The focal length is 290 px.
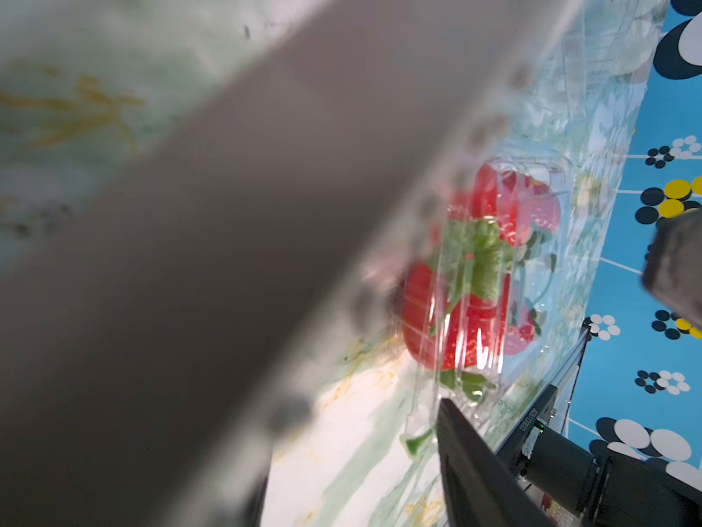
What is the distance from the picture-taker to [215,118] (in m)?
0.065

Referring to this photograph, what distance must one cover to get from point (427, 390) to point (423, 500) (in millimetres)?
94

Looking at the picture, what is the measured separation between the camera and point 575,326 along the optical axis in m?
0.475

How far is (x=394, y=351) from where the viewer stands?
14.2cm

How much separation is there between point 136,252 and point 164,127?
0.026 metres

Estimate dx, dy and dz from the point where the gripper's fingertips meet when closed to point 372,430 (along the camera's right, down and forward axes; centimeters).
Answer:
(1.1, 2.9, 4.9)

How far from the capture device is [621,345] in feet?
1.815

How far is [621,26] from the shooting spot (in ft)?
0.872

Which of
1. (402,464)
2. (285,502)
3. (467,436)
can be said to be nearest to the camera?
(467,436)

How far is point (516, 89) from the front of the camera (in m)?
0.159

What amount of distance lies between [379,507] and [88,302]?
0.178 m

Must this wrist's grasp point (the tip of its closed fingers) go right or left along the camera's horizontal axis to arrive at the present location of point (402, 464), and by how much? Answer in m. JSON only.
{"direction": "right", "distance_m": 0.030}

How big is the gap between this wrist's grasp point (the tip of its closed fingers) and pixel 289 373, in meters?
0.023

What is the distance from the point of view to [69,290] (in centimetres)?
5.7

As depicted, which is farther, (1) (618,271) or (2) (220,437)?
(1) (618,271)

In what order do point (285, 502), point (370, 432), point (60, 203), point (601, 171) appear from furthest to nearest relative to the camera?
point (601, 171), point (370, 432), point (285, 502), point (60, 203)

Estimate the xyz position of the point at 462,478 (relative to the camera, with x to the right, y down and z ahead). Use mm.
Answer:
(28, 51, 78)

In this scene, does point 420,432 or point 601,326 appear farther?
point 601,326

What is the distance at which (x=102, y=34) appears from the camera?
5.0cm

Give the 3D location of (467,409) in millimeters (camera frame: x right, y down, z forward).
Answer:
(46, 53, 119)

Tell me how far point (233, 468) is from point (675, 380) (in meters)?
0.734

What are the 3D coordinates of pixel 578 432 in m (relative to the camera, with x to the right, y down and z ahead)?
(0.470, 0.326, 0.631)

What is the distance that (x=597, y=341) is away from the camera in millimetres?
578

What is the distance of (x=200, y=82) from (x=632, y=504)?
446mm

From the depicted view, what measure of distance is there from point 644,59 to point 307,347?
21.73 inches

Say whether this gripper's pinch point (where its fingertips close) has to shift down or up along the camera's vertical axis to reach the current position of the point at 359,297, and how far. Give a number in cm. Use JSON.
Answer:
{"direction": "up", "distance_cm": 3.3}

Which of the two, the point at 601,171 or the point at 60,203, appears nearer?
the point at 60,203
